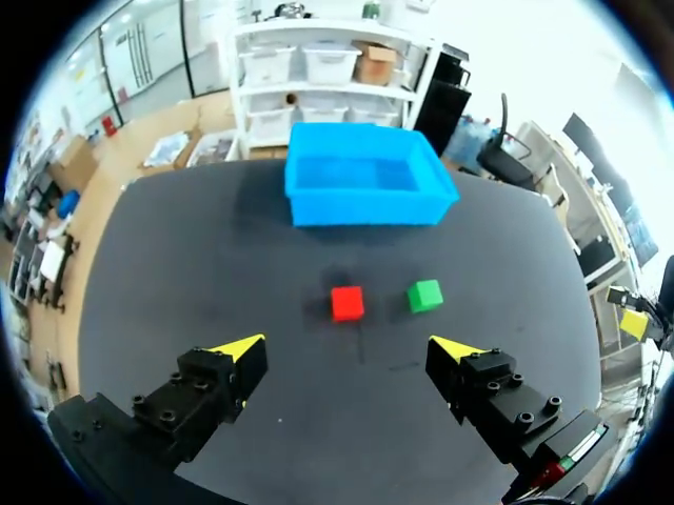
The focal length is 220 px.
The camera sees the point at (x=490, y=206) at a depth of 39.1 centimetres.
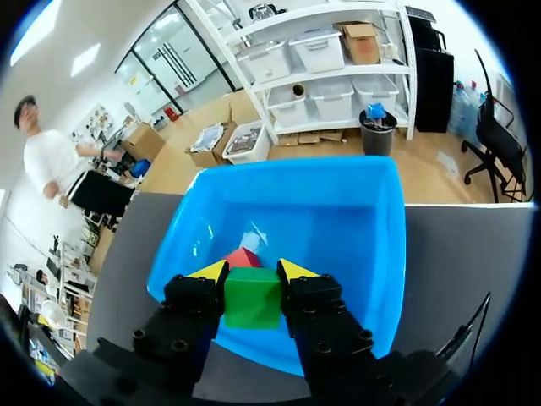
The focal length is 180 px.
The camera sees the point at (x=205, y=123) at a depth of 253.3 centimetres.
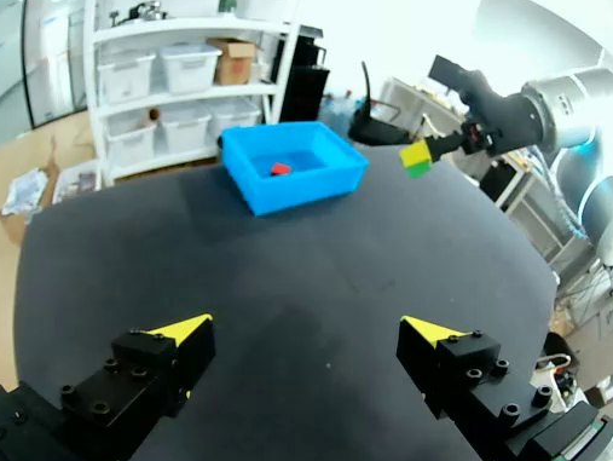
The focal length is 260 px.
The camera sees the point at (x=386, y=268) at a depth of 38.7 centimetres.
